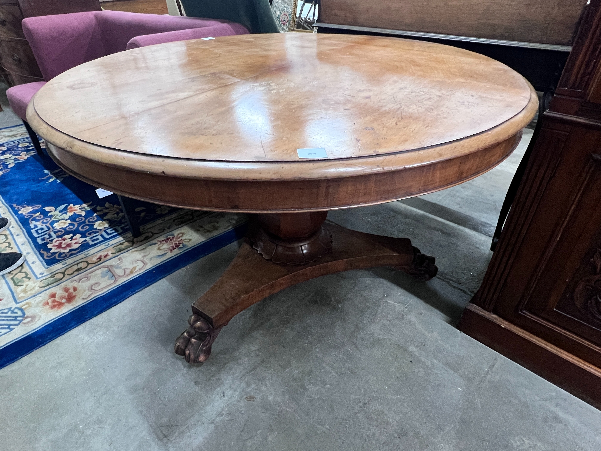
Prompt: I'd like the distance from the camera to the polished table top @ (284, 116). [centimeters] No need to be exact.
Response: ~90 centimeters

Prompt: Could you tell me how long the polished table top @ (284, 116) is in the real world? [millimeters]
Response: ~1084 millimeters

